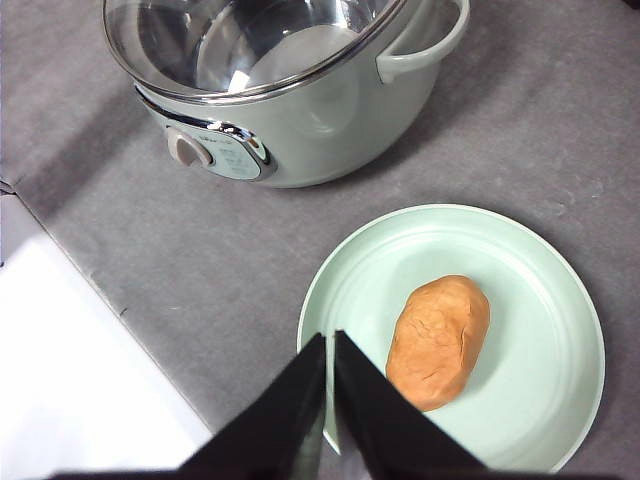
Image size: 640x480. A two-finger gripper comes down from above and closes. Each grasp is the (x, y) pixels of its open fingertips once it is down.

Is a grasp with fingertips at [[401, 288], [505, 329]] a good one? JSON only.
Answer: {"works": true}

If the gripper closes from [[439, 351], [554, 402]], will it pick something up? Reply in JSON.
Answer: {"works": false, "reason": "finger_hits_object"}

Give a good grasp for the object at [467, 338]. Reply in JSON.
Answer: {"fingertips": [[388, 313], [494, 367]]}

